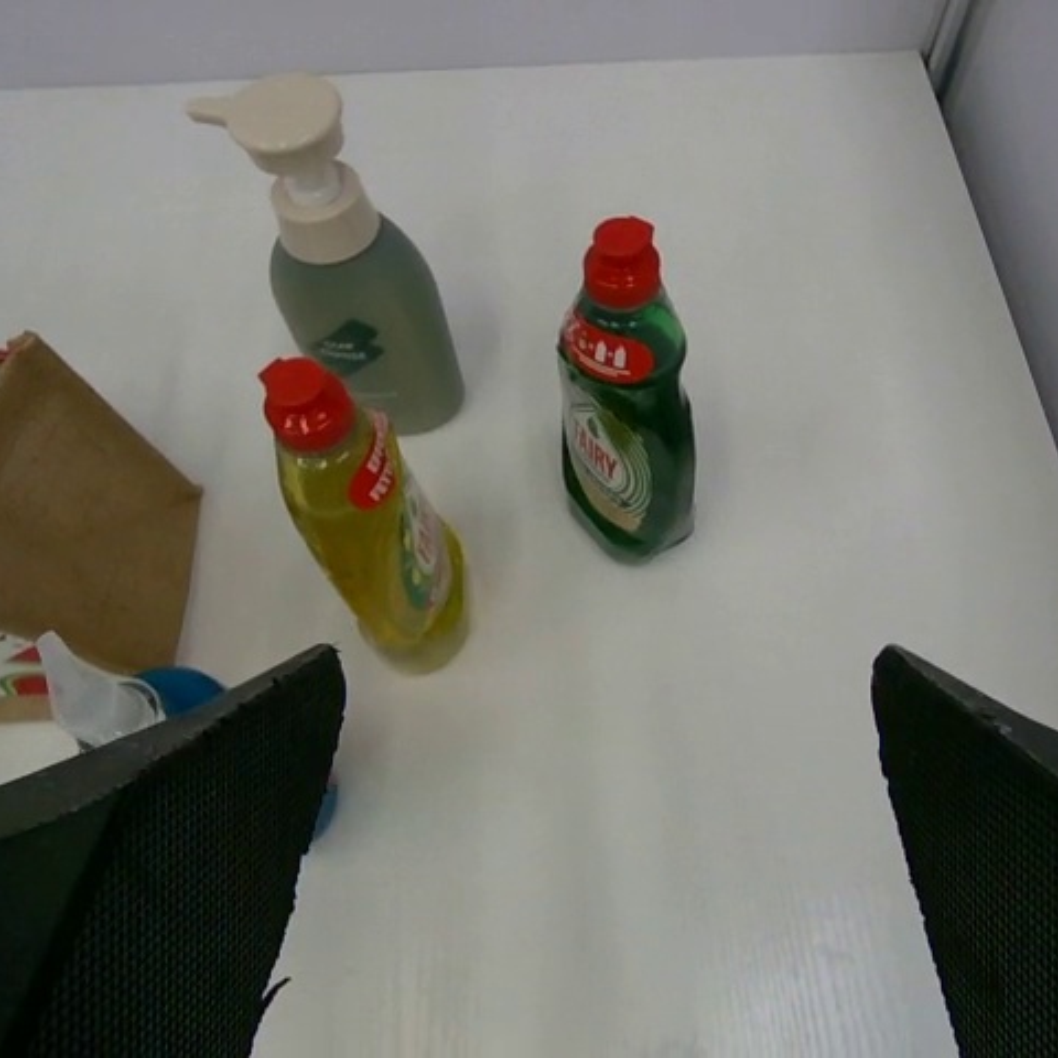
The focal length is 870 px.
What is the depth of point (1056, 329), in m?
0.571
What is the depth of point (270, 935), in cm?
11.6
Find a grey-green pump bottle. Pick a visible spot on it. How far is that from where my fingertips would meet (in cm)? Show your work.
Where the fingertips would meet: pixel (601, 653), depth: about 14.9 cm
Grey-green pump bottle: pixel (351, 281), depth: about 41.6 cm
Ahead = object depth - fingertip depth = 41.6 - 14.9 = 26.7 cm
Right of the fingertips: about -12.8 cm
Down from the fingertips: about -14.3 cm
Total distance = sqrt(ahead^2 + right^2 + down^2) = sqrt(26.7^2 + (-12.8)^2 + (-14.3)^2) = 32.9 cm
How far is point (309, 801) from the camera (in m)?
0.132
